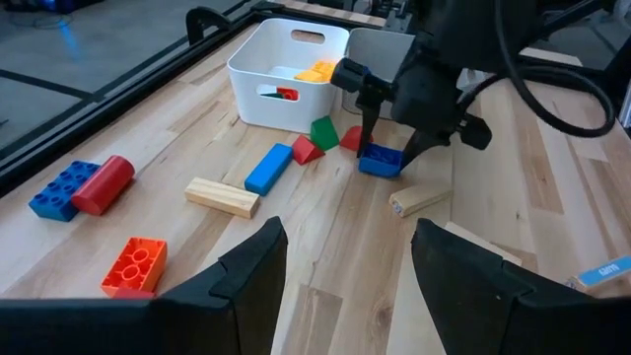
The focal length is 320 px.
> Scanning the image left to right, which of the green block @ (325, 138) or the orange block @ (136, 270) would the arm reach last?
the green block
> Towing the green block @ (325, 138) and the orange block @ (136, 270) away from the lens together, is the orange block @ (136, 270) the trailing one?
yes
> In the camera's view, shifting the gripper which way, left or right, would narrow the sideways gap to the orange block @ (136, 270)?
left
